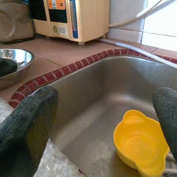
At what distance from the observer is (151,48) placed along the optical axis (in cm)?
40.0

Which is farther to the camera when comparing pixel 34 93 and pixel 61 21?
pixel 61 21

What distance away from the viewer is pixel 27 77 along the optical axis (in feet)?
0.894

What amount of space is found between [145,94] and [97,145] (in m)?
0.187

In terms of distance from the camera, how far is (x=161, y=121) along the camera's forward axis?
86 millimetres

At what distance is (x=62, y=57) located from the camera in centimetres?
35.7

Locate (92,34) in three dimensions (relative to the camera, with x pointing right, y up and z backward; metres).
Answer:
(0.010, 0.149, -0.402)

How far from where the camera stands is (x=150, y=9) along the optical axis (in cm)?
37.7

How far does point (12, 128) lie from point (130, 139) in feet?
0.961

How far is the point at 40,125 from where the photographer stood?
70 millimetres

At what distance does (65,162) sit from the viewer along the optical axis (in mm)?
112

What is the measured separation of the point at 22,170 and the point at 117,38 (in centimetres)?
48.1

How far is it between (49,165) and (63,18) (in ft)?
1.218

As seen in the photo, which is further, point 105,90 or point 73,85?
point 105,90

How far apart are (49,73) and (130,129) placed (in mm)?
206

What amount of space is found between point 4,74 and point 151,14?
38.1cm

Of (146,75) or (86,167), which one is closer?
(86,167)

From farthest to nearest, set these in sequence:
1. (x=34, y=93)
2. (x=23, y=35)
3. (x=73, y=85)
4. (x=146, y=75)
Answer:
(x=23, y=35) > (x=146, y=75) > (x=73, y=85) > (x=34, y=93)

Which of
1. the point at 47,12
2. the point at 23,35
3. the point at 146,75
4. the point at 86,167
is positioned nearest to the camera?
the point at 86,167

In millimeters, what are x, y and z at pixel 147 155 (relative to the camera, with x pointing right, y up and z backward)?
(115, -130, -278)

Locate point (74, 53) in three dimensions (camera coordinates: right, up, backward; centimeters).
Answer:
(-3.7, 9.0, -37.9)

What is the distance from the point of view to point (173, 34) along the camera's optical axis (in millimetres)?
368

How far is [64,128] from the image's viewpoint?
13.44 inches
